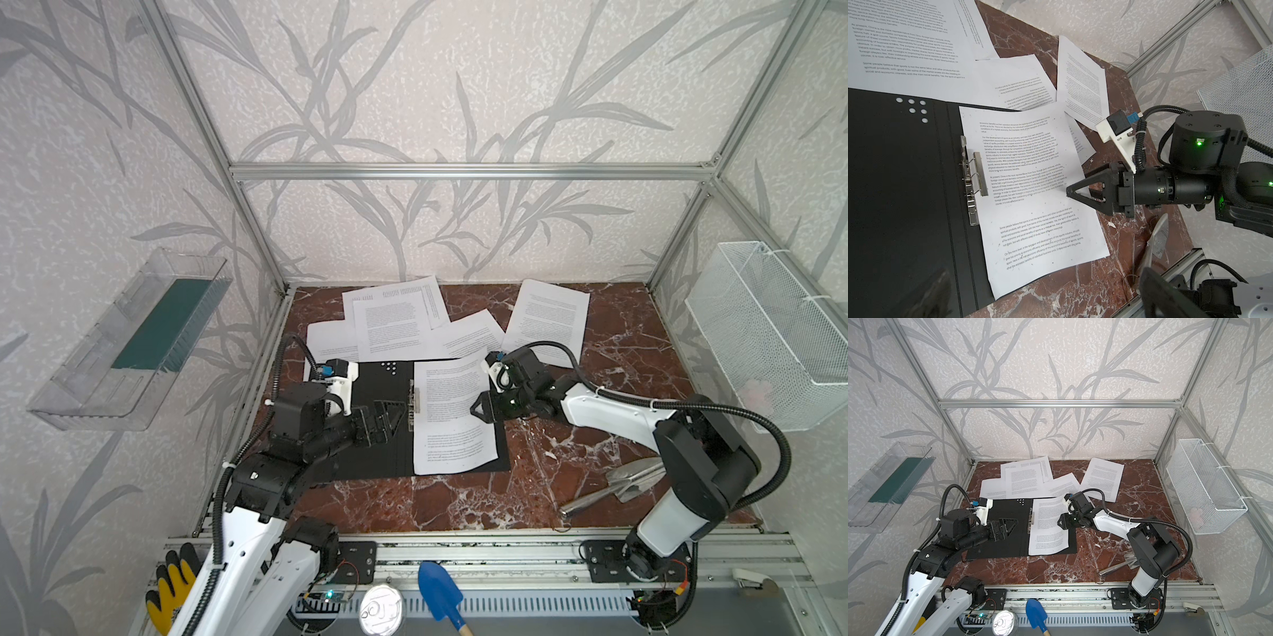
Query: How far does the metal clip at (973, 180) sit from the gripper fingertips?
Result: around 23.9 cm
